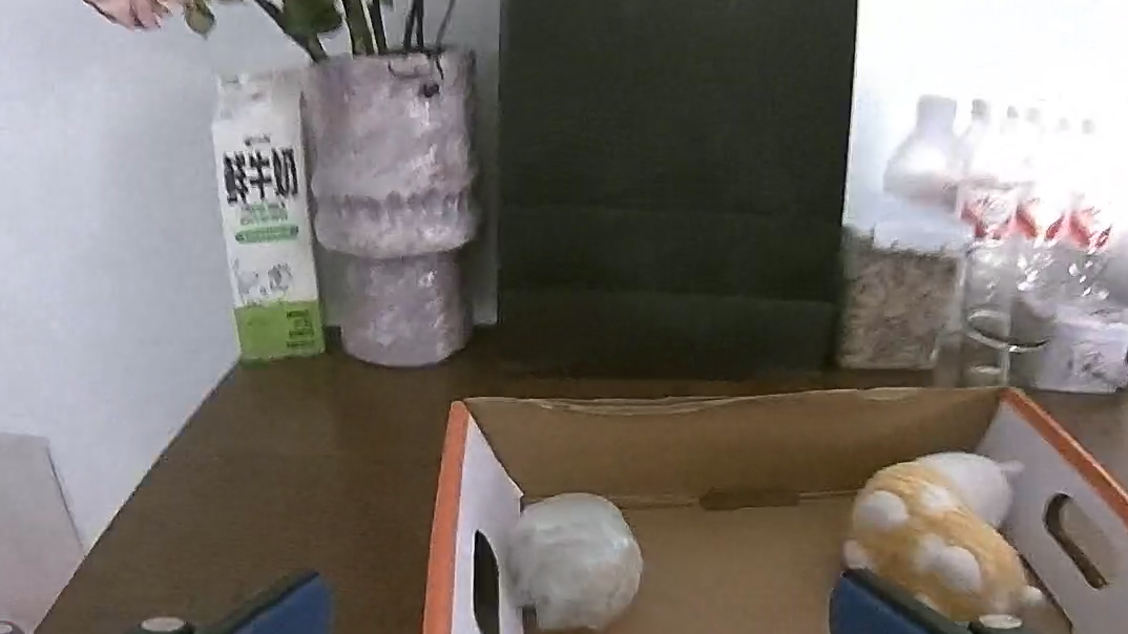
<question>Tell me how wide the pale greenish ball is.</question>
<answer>6.4 cm</answer>
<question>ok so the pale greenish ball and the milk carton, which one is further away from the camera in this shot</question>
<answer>The milk carton</answer>
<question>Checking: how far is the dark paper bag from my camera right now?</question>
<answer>53.1 cm</answer>
